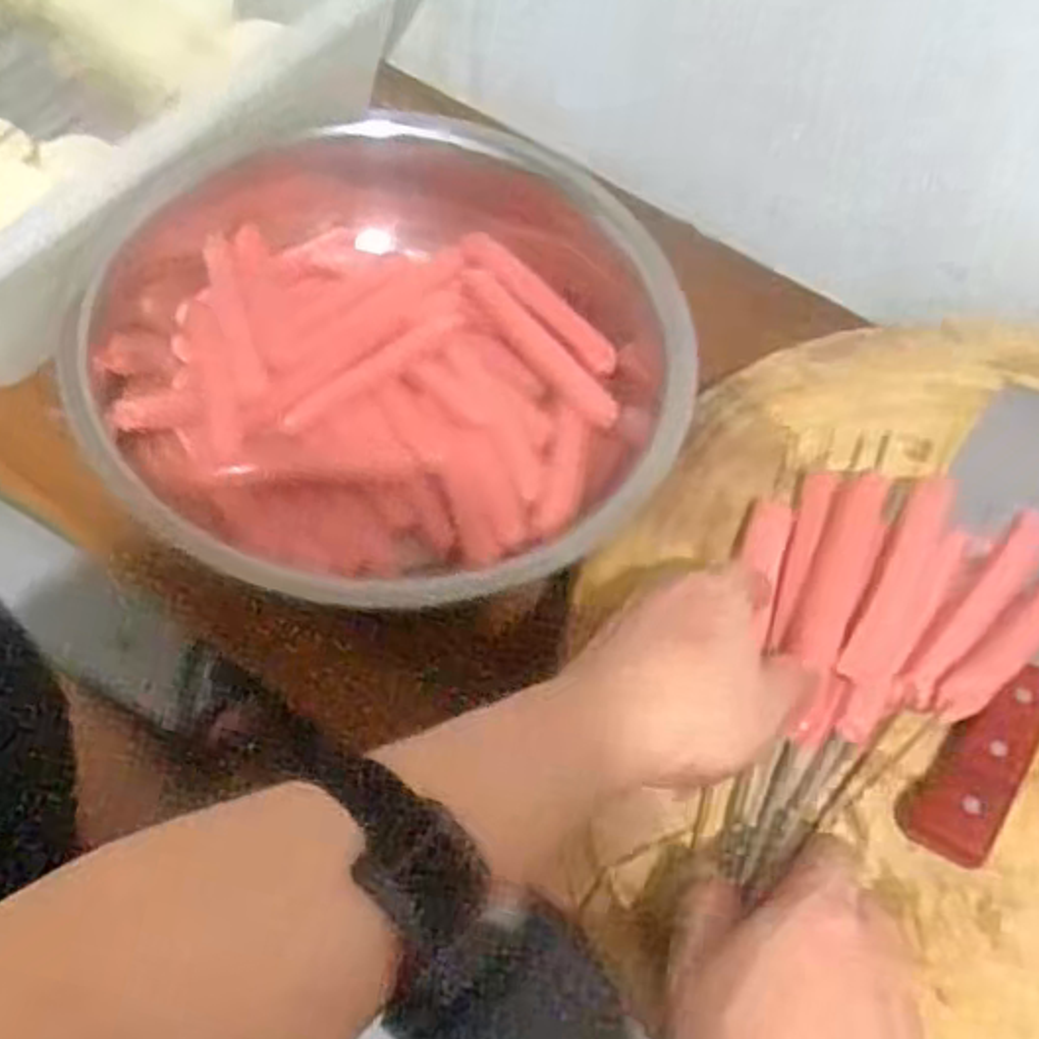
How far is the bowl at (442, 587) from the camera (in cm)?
61.1
